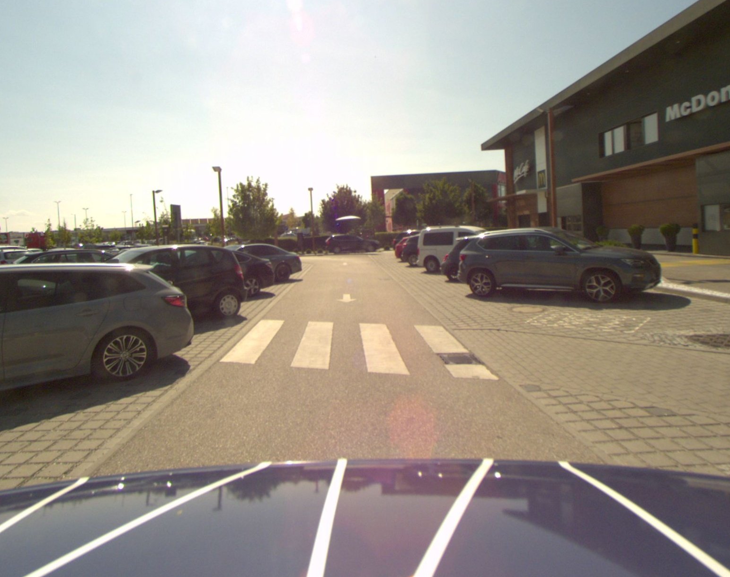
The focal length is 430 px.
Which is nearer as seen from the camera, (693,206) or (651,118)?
(693,206)

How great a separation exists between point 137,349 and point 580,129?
94.1 feet

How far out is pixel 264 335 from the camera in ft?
26.0

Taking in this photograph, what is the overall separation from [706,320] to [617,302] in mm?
2089

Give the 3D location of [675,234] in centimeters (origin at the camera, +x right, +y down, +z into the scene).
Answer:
(1332, -241, 1918)

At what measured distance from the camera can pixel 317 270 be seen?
21.7 m

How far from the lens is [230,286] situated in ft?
29.3

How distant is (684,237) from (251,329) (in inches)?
784

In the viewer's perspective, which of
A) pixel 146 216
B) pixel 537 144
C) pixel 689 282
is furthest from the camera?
pixel 146 216

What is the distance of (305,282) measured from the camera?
647 inches

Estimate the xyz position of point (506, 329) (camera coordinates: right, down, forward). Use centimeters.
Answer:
(255, 71, 815)

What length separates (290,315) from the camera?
32.6 ft

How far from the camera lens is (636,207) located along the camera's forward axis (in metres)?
22.5

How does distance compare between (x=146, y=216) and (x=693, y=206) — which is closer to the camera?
(x=693, y=206)

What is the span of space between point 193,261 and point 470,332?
6237 millimetres

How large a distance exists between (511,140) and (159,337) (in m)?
36.5

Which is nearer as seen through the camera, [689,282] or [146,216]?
[689,282]

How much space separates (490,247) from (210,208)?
227 ft

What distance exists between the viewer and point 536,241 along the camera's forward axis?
993cm

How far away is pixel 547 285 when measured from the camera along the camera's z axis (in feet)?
32.1

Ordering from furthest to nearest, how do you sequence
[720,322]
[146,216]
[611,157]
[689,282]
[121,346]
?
[146,216]
[611,157]
[689,282]
[720,322]
[121,346]

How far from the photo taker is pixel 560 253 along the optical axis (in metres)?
9.46

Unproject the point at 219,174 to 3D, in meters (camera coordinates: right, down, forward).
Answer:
(-8.80, -6.81, 24.80)
